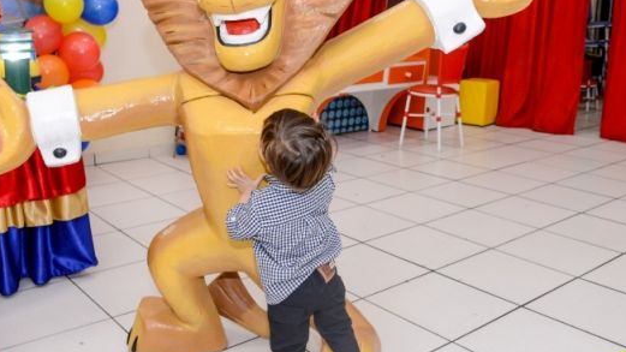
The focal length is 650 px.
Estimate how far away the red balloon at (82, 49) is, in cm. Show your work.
Edges: (58, 51), (100, 51)
Real span ~ 22.8 cm
Span in pixels = 100 - 58 = 42 px
Distance = focal length * real span / span in pixels = 650 * 22.8 / 42 = 352.9 cm
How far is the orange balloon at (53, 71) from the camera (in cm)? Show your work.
Edges: (52, 54), (52, 87)
Real span ~ 16.8 cm
Span in pixels = 87 - 54 = 33 px
Distance = focal length * real span / span in pixels = 650 * 16.8 / 33 = 330.9 cm
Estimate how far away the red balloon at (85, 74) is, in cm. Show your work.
Edges: (70, 72), (104, 71)
Real span ~ 18.2 cm
Span in pixels = sqrt((104 - 70)**2 + (72 - 71)**2) = 34 px
Distance = focal length * real span / span in pixels = 650 * 18.2 / 34 = 347.9 cm
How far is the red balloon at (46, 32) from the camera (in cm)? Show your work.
Edges: (38, 14), (54, 53)
Real span ~ 21.9 cm
Span in pixels = sqrt((54 - 38)**2 + (53 - 14)**2) = 42 px
Distance = focal length * real span / span in pixels = 650 * 21.9 / 42 = 338.9 cm
